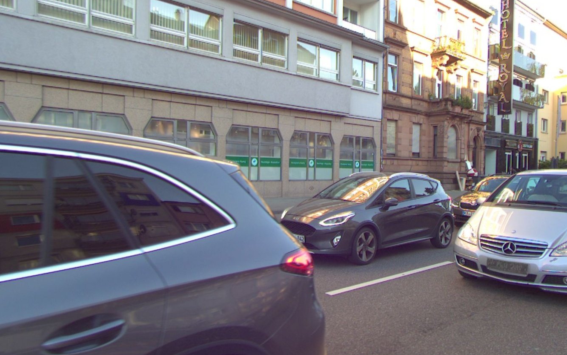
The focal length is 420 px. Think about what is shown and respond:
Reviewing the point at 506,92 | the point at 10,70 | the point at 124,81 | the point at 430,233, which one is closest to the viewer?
the point at 430,233

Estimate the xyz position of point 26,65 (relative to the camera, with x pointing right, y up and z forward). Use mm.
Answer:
(-7477, 3135, 12574)

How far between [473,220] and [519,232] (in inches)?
28.7

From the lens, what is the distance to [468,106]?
27.0 metres

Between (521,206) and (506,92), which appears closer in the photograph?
(521,206)

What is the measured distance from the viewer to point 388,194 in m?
8.27

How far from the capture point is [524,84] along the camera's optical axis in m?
36.5

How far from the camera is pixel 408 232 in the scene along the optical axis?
7.55 meters

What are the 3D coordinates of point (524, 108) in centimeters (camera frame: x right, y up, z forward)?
(2148, 595, 3660)

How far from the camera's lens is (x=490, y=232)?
5.38 metres

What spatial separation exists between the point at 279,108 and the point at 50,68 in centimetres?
910

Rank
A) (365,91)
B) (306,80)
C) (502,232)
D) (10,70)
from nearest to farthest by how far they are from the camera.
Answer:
(502,232) → (10,70) → (306,80) → (365,91)

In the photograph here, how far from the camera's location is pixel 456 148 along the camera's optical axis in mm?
27668

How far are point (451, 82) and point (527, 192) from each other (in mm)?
23714

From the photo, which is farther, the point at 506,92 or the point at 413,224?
the point at 506,92

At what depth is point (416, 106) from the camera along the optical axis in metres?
25.8

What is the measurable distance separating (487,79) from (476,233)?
1200 inches

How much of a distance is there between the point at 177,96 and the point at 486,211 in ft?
41.5

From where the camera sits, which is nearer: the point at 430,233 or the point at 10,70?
the point at 430,233

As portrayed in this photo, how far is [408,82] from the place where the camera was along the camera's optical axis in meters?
25.4

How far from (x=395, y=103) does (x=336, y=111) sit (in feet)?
17.1

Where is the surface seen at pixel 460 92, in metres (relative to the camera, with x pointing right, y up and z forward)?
(12.44, 5.74, 29.06)

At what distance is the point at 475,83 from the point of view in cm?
3190
